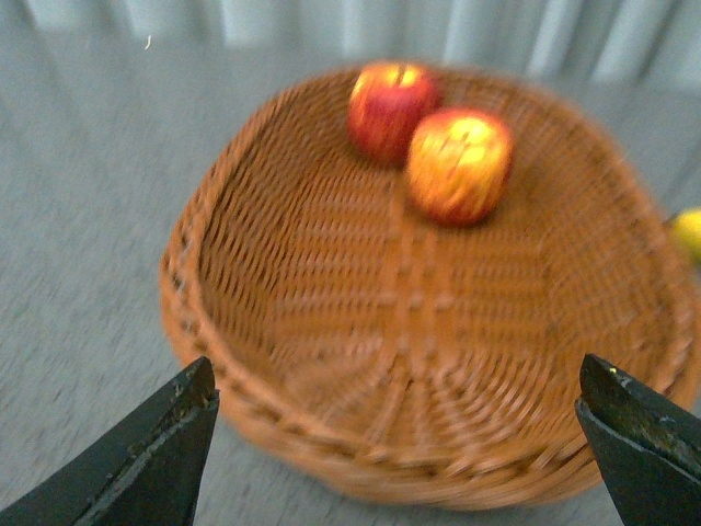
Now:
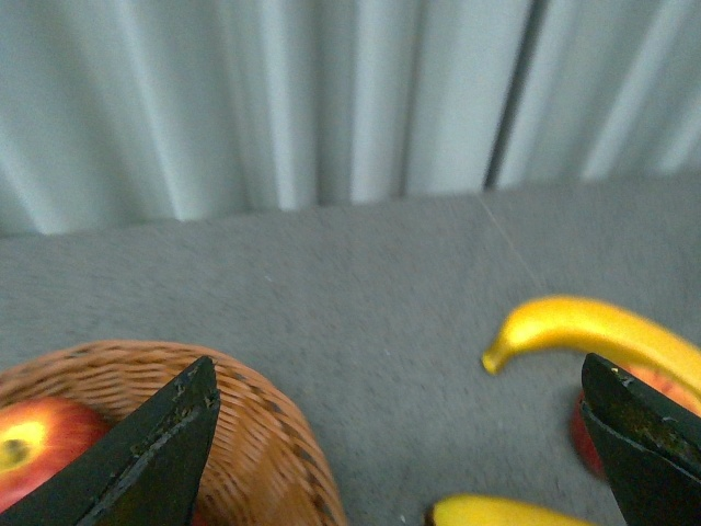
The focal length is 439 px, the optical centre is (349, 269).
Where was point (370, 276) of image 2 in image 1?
[608, 127]
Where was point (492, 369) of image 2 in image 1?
out of view
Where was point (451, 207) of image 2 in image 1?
[695, 101]
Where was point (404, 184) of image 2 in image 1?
[647, 78]
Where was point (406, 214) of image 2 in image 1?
[646, 99]
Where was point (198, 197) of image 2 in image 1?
[465, 56]
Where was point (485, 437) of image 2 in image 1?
out of view
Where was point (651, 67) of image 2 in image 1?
out of view
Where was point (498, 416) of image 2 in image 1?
out of view
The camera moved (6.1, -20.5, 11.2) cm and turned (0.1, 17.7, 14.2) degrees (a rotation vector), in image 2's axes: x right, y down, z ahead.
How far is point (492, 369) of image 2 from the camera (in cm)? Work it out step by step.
Same point in image 1: out of view, so can't triangulate
Estimated depth ≈ 33.1 cm
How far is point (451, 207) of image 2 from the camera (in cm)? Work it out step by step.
Same point in image 1: (695, 101)
Lens distortion: small
Corrected for the turn = (695, 101) rotated by (-0.1, -17.7, -14.2) degrees = (474, 74)
Shift in y = 74 − 207 = -133 px
Pixels from centre = 74 − 269 = -195 px
Depth = (focal length × move down − pixels from centre × move ahead) / shift = (439 × (-20.5) − (-195) × 11.2) / (-133) = (-8999.5 − (-2184)) / (-133) = -6815.5 / (-133) = 51.2 cm
